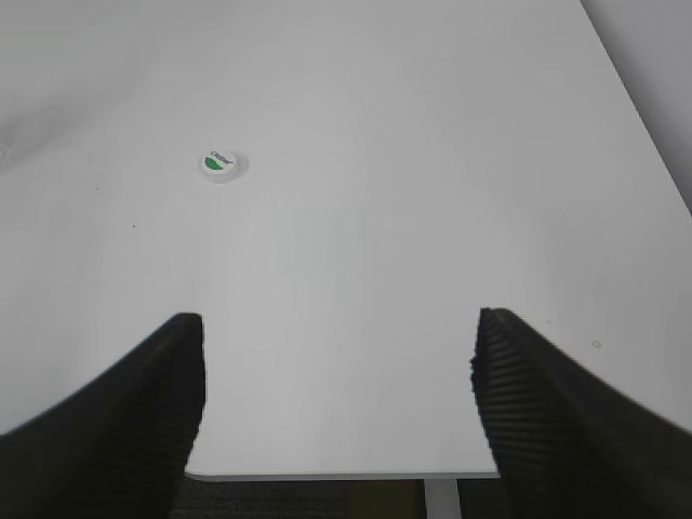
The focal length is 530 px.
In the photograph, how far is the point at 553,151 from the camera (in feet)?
1.676

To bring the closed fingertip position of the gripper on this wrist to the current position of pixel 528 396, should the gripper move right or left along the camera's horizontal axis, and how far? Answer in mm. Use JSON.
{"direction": "right", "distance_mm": 33}

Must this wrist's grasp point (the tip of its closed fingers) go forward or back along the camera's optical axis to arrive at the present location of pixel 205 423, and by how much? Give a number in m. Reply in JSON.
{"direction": "forward", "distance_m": 0.229}

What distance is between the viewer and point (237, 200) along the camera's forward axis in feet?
1.510

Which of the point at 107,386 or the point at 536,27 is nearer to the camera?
the point at 107,386

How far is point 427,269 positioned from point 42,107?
401 millimetres

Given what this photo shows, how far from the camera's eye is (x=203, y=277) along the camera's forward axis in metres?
0.414

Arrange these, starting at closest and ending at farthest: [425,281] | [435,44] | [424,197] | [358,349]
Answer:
[358,349] → [425,281] → [424,197] → [435,44]

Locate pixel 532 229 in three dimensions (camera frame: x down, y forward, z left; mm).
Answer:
(-8, 454, -157)

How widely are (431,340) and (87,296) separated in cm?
25.9

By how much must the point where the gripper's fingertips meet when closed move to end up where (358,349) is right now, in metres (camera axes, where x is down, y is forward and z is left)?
(0.054, 0.263, -0.008)

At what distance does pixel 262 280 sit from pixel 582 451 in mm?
355

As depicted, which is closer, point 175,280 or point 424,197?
point 175,280

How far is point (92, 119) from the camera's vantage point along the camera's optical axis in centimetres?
51.1

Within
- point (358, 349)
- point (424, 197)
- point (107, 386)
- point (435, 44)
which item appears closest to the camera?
point (107, 386)

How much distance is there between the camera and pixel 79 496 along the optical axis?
6.6 centimetres

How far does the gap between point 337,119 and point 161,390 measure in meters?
0.456

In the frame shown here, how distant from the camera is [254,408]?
357 mm

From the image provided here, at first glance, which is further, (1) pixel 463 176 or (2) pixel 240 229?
(1) pixel 463 176

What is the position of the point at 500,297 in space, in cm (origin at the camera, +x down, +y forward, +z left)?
(4.5, 41.3, -11.8)

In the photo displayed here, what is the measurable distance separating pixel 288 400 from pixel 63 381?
153 millimetres

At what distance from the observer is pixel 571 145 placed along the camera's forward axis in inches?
20.35

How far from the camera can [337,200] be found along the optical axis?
1.525ft

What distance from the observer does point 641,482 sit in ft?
0.199

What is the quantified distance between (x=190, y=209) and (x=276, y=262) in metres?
0.092

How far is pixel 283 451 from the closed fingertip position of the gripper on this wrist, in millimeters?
250

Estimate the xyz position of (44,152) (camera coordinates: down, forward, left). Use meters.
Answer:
(-0.078, 0.483, 0.274)
